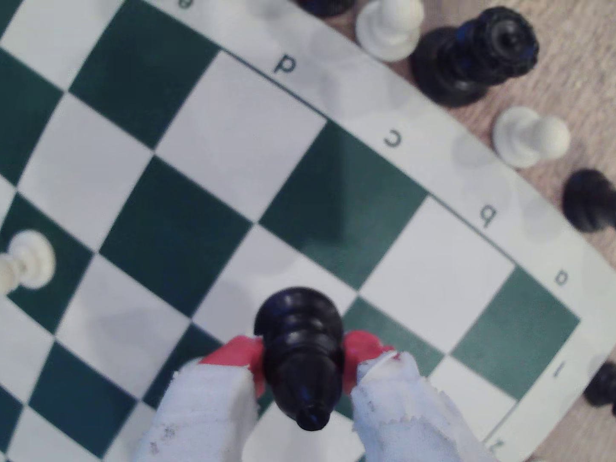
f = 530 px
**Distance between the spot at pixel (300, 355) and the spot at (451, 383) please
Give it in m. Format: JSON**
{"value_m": 0.082}

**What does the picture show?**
A gripper with red-tipped fingers holds a black chess piece over a green and white chessboard, with more black and white pieces on and beside the board.

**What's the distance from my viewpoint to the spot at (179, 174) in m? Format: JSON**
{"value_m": 0.152}

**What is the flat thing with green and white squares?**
A chess board

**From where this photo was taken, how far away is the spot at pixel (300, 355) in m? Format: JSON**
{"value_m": 0.105}

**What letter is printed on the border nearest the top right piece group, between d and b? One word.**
C

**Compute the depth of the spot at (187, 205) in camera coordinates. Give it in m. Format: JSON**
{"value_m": 0.154}

